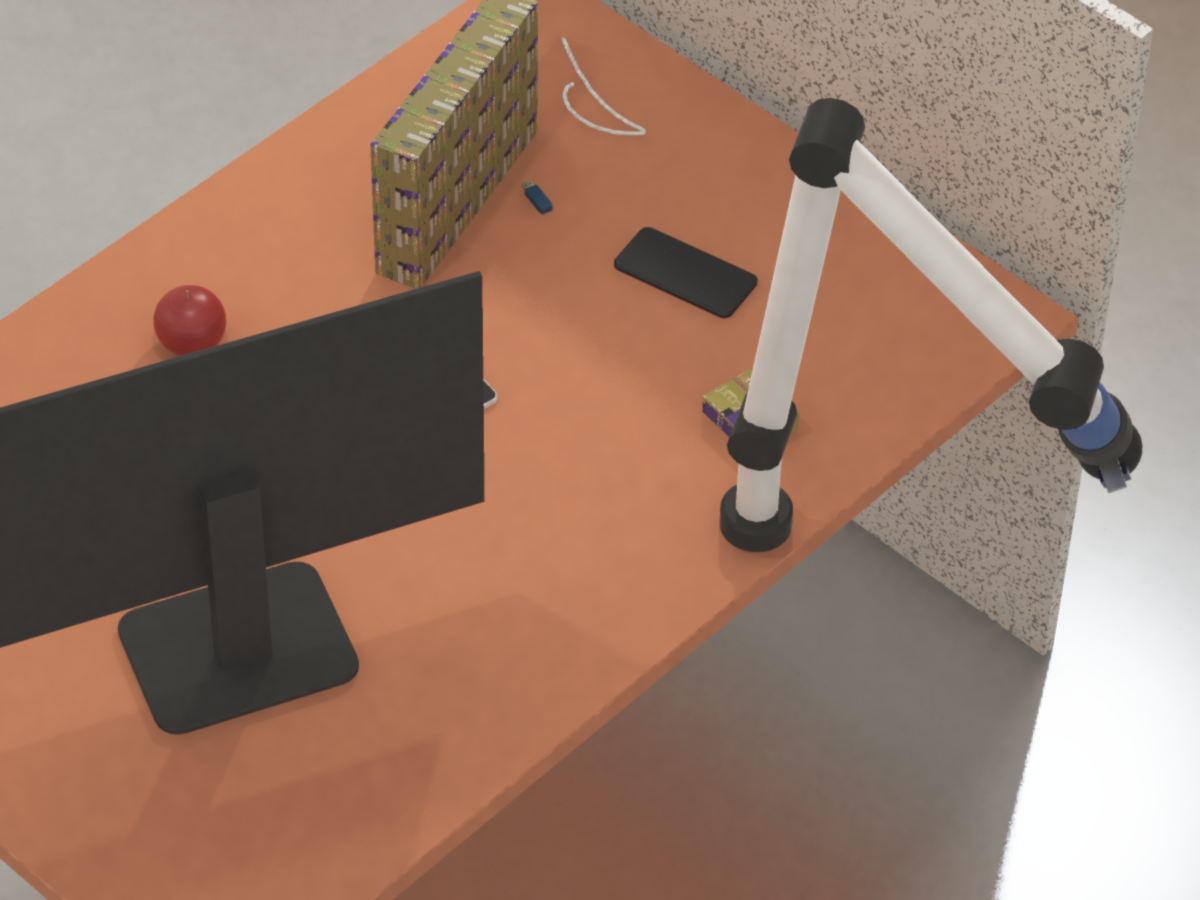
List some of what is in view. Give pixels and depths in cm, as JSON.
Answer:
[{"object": "monitor", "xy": [239, 494], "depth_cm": 393.5}]

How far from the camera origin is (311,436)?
12.980 ft

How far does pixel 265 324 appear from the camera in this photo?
446.4cm

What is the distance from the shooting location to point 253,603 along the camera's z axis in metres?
4.066

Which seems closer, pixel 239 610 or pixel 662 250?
pixel 239 610

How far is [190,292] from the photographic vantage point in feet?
14.415

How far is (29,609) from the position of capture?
156.62 inches

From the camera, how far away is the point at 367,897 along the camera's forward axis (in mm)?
3959

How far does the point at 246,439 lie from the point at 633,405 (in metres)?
0.608

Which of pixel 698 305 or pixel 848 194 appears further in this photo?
pixel 698 305

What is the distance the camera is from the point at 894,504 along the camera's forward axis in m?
5.017

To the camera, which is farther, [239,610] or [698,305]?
[698,305]

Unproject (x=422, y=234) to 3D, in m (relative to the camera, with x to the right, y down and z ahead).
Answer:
(-0.197, -0.239, 4.446)

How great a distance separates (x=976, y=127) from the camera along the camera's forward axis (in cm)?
446.8

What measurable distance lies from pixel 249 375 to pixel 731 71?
1.085 metres

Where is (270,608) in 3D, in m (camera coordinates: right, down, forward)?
(-0.344, 0.165, 4.185)

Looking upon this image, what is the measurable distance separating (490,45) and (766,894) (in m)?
1.057

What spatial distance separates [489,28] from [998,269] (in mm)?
635
